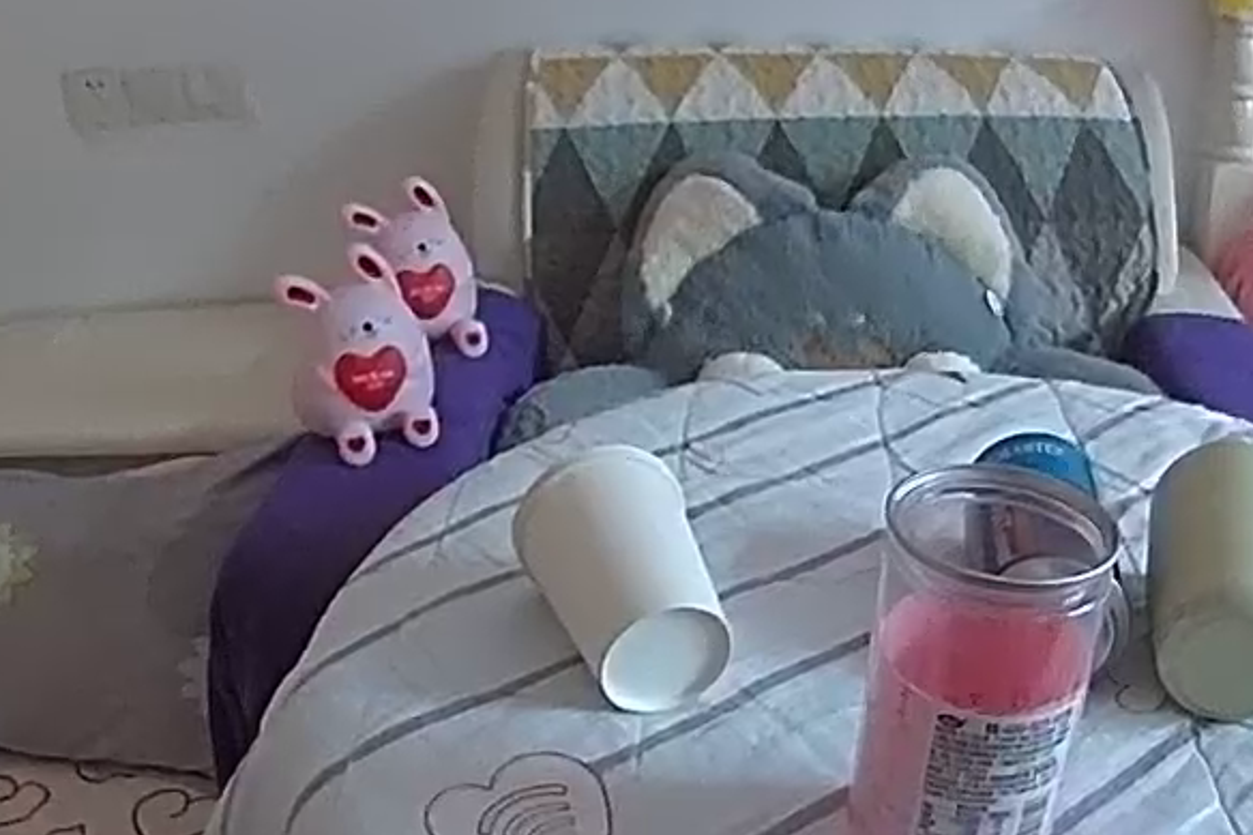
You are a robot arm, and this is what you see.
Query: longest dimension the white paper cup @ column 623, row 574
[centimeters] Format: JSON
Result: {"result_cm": 10.8}
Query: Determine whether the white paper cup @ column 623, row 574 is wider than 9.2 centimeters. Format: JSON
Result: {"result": false}
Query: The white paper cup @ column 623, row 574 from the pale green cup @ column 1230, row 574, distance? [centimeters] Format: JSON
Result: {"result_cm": 23.3}
